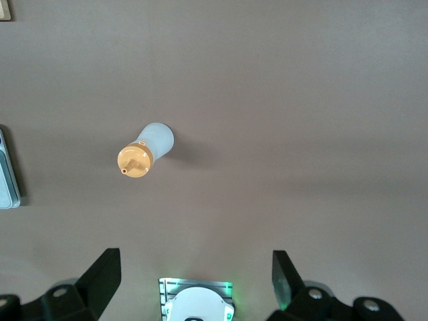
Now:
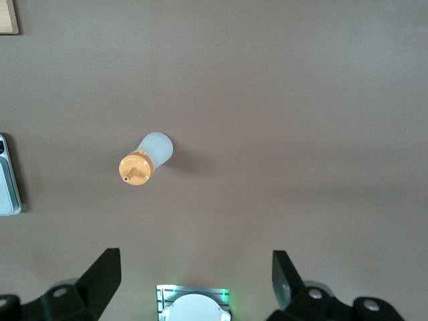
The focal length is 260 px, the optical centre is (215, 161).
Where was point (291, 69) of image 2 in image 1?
[296, 55]
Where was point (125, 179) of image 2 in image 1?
[123, 171]
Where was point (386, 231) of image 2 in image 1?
[394, 224]
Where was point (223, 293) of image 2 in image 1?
[226, 286]
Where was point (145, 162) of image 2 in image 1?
[144, 154]
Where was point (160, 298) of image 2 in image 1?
[162, 291]
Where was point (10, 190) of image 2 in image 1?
[8, 183]
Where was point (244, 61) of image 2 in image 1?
[247, 47]
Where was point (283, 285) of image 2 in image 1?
on the gripper
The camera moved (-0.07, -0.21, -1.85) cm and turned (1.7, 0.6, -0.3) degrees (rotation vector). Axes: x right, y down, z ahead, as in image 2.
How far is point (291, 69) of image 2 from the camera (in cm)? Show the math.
Match in image 1: (296, 55)
Lens distortion: small
Corrected for the turn = (296, 55) rotated by (-1.7, -0.6, 0.3) degrees = (293, 65)
Shift in y = 65 − 69 = -4 px, too small to triangulate
Depth ≈ 51.1 cm
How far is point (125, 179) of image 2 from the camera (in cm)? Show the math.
Match in image 1: (123, 171)
Lens distortion: small
Corrected for the turn = (123, 171) rotated by (-1.7, -0.6, 0.3) degrees = (120, 178)
Shift in x = 120 − 125 = -5 px, too small to triangulate
Depth ≈ 40.6 cm
